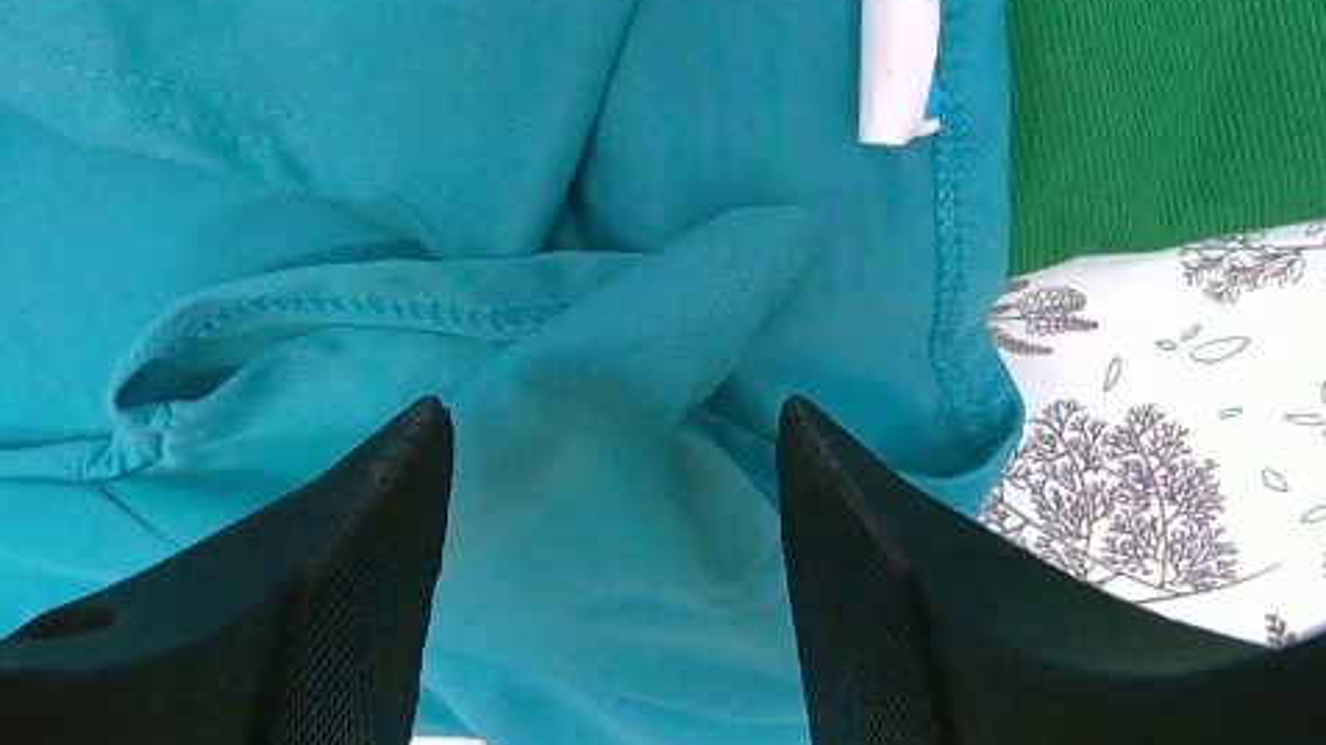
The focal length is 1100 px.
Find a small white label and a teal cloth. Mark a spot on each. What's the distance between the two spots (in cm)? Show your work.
Small white label: pixel (902, 12), depth ≈ 17.4 cm
Teal cloth: pixel (290, 20), depth ≈ 19.3 cm
Difference across the image ≈ 10.3 cm
Depth difference = 19.3 − 17.4 = 1.9 cm
Total distance = √(difference across the image² + depth difference²) = √(10.3² + 1.9²) = 10.5 cm
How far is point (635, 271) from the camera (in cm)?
18.6
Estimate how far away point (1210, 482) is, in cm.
22.4
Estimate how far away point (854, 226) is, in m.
0.187
